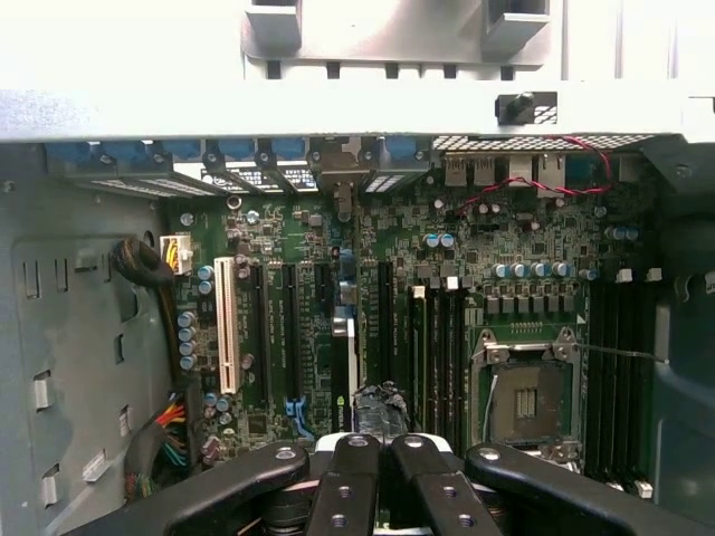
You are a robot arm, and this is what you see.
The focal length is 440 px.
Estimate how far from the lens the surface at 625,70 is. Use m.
0.304 m
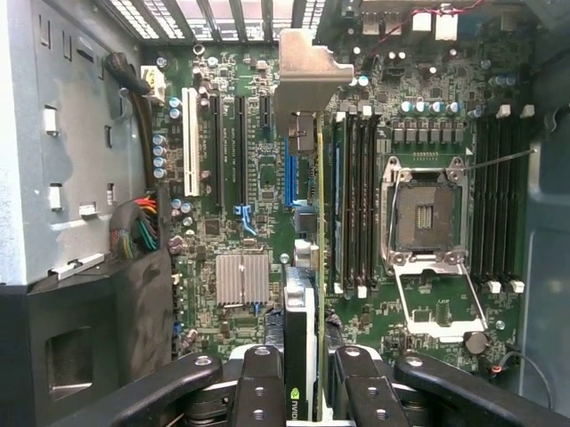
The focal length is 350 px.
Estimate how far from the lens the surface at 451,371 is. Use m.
0.095 m
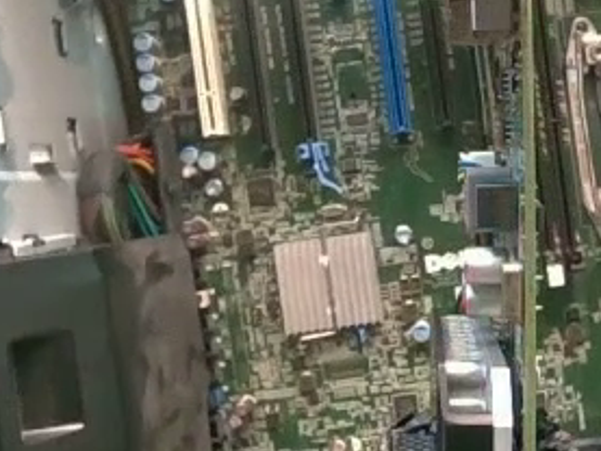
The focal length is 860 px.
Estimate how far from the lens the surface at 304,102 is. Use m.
0.389 m
